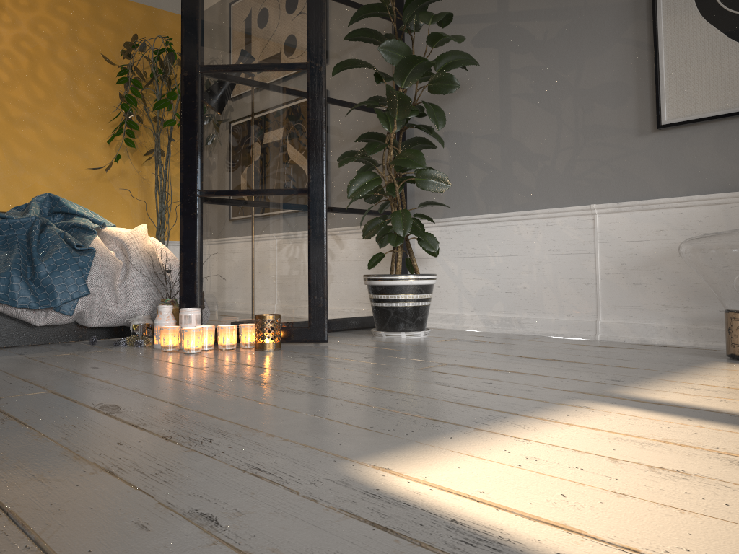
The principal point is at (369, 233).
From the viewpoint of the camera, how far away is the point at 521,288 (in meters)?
3.13

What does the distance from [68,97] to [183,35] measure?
270cm

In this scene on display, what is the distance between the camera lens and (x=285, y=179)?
278cm

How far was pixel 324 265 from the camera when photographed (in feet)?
8.97

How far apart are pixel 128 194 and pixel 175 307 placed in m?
2.76

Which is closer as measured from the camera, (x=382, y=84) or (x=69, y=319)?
(x=69, y=319)

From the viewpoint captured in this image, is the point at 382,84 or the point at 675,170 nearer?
the point at 675,170

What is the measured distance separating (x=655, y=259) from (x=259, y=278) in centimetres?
167

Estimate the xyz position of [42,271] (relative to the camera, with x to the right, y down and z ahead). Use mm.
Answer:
(-1400, 164, 2732)

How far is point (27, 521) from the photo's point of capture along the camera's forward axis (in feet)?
2.61

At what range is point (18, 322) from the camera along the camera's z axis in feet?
9.08

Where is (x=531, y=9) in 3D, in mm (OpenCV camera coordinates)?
(797, -1101, 3142)

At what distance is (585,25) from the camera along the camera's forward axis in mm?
2925

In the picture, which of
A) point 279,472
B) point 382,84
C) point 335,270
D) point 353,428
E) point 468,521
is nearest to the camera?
point 468,521

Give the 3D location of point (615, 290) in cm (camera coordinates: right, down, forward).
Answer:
(107, 25, 278)

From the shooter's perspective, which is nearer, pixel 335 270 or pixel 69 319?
pixel 69 319

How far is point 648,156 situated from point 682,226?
1.09 feet

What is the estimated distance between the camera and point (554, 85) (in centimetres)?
303

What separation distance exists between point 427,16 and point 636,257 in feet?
4.62

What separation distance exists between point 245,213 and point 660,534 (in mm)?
2260

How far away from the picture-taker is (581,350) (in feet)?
7.99

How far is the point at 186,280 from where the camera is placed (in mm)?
2761

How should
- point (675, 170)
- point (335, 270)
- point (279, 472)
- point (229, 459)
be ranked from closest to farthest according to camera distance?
point (279, 472), point (229, 459), point (675, 170), point (335, 270)
